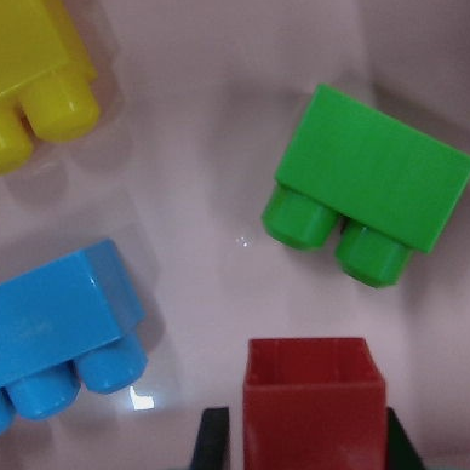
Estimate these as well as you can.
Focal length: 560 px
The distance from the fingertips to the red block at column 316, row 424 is 3.5 cm.
